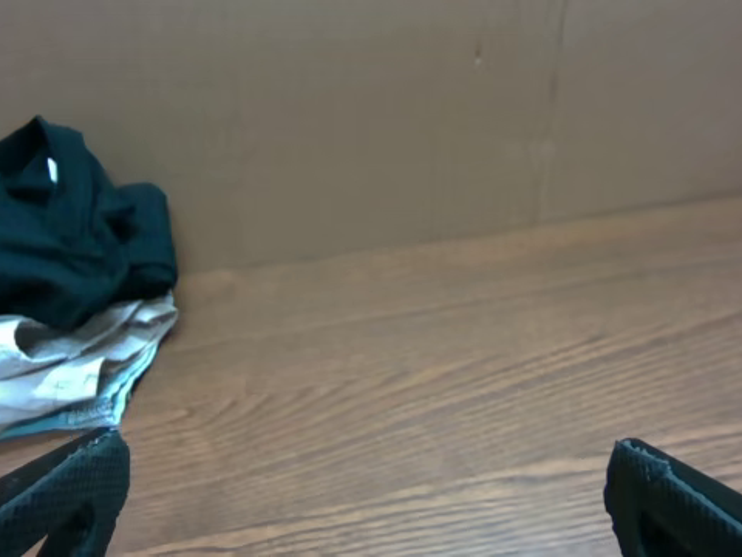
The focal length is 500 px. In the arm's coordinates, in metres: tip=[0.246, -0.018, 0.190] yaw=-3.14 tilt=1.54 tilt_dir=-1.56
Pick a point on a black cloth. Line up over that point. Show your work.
Black cloth: at (37, 248)
Going straight down, the gripper lands: below the picture
Error right in the picture ≈ -0.255 m
Error up in the picture ≈ 0.270 m
Picture right, in the arm's axes = (cos(yaw), sin(yaw)) = (cos(-3.14), sin(-3.14)) = (-1.000, -0.002)
Picture up, in the arm's axes = (-sin(yaw), cos(yaw)) = (0.002, -1.000)
Move = error right × picture right + error up × picture up = -0.255 × (-1.000, -0.002) + 0.270 × (0.002, -1.000) = (0.256, -0.269) m
New position = tip + move = (0.246, -0.018) + (0.256, -0.269) = (0.502, -0.287) m
Length of the move = √(0.256² + (-0.269)²) = 0.371 m
Already lined up (within 0.02 m)? 0.371 ≥ 0.02, so no
